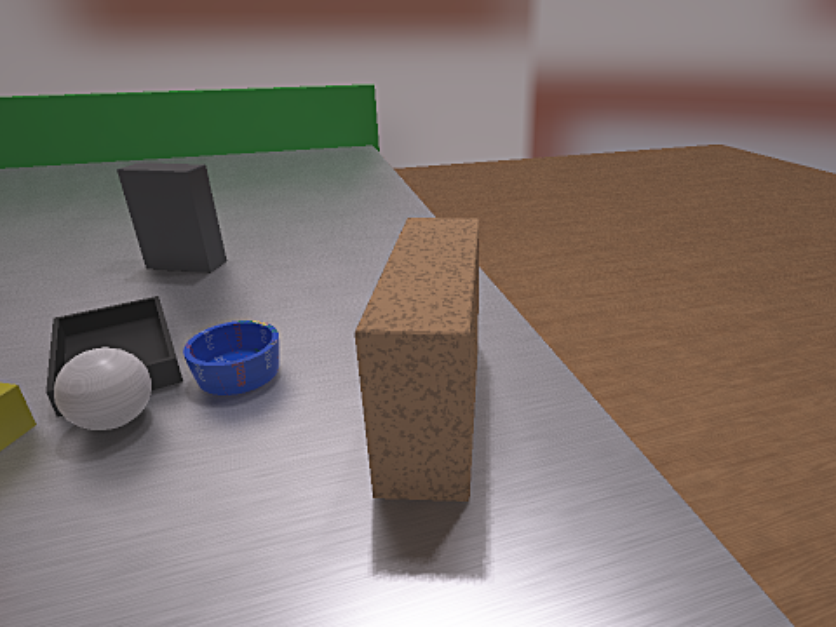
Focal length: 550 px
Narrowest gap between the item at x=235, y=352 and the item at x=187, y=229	5.8 in
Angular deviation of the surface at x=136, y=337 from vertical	90 degrees
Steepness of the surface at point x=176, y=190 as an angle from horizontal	90 degrees
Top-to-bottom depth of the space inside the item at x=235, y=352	0.7 in
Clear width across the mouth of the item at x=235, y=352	1.8 in
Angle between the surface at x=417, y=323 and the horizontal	1 degree
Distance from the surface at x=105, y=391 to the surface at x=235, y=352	3.5 in
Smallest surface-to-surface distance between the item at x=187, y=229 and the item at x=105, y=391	7.2 in
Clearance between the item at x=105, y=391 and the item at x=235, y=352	0.8 in
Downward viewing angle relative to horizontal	27 degrees
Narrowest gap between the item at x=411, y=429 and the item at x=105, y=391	5.1 in
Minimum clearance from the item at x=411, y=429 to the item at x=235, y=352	3.0 in
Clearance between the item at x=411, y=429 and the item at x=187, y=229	8.7 in
